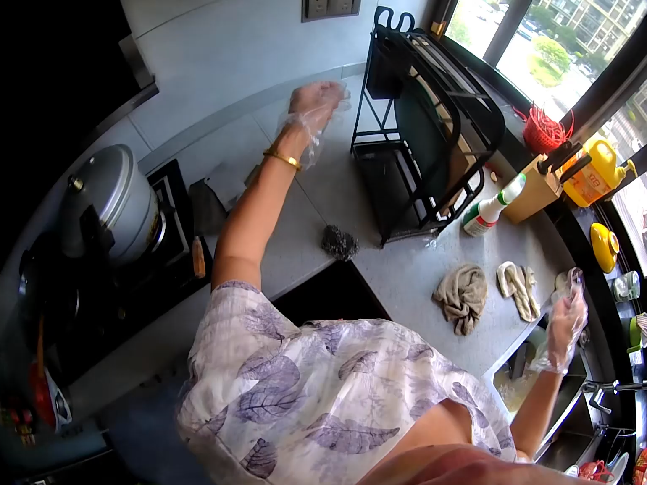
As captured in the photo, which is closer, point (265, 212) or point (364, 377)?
point (364, 377)

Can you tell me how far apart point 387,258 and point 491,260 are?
11.99 inches

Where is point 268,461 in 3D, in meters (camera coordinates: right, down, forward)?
(-0.038, 0.131, 0.113)

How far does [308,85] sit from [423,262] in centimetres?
46.7

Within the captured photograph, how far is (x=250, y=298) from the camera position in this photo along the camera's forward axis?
0.272m

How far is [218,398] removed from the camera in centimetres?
13.2

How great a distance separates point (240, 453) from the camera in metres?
0.116

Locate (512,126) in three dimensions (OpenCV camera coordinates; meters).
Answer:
(0.565, -0.377, 0.587)

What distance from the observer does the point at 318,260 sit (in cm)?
59.1

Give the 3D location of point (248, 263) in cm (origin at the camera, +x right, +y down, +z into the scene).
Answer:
(-10.4, 2.8, 35.1)

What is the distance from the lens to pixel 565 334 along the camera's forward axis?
25.8cm

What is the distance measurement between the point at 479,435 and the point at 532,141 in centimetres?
77.0

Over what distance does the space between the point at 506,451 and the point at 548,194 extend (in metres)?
0.566

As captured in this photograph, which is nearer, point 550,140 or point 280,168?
point 280,168

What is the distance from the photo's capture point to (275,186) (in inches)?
13.49

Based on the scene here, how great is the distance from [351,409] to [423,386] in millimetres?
83

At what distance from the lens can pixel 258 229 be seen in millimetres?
349

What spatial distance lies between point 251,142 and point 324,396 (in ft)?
2.491

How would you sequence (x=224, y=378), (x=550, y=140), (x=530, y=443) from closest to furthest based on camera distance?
1. (x=224, y=378)
2. (x=530, y=443)
3. (x=550, y=140)

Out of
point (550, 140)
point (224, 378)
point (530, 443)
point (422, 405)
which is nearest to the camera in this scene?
point (224, 378)

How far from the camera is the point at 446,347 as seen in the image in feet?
1.721

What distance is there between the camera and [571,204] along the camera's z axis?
496 mm

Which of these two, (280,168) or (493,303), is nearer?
(280,168)
